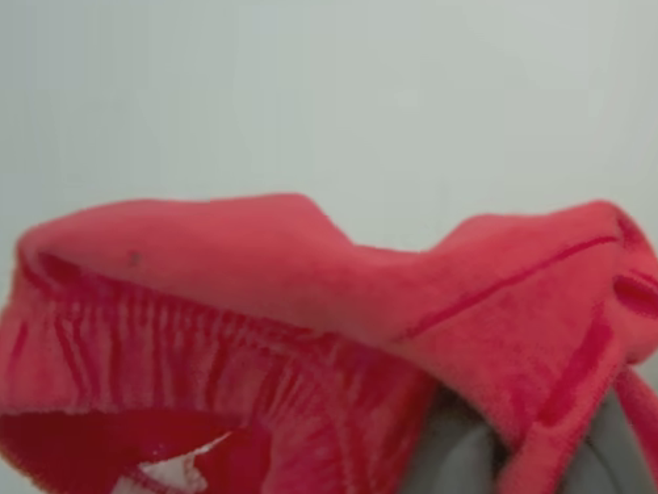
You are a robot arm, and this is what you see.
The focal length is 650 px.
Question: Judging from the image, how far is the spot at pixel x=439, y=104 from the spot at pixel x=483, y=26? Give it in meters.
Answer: Approximately 0.09 meters

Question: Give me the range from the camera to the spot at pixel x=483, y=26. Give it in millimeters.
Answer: Approximately 598 millimeters

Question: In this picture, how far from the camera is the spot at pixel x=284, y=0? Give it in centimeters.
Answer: Approximately 53 centimeters

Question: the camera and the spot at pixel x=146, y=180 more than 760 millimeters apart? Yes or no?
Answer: No

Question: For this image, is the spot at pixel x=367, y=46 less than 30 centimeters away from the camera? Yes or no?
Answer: No

